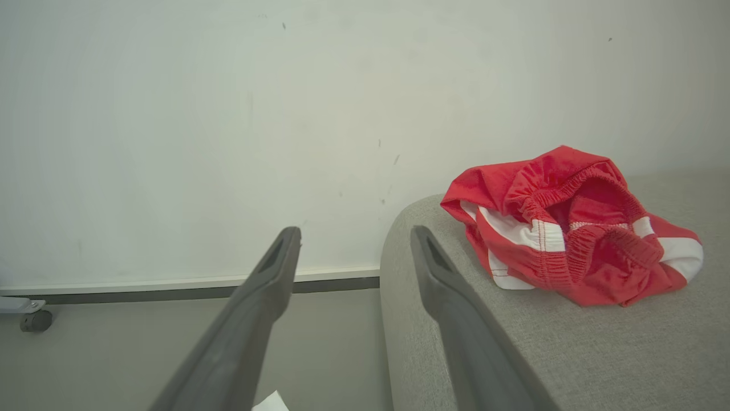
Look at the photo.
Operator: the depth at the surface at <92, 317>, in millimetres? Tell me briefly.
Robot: Looking through the camera, the surface at <92, 317> is about 687 millimetres away.
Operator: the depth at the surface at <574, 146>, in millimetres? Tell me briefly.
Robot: Looking through the camera, the surface at <574, 146> is about 545 millimetres away.
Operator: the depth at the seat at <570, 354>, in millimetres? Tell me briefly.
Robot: Looking through the camera, the seat at <570, 354> is about 195 millimetres away.
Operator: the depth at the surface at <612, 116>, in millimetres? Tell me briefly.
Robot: Looking through the camera, the surface at <612, 116> is about 514 millimetres away.
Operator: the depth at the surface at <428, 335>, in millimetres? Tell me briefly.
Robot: Looking through the camera, the surface at <428, 335> is about 264 millimetres away.
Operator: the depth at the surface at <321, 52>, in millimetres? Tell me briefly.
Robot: Looking through the camera, the surface at <321, 52> is about 456 millimetres away.
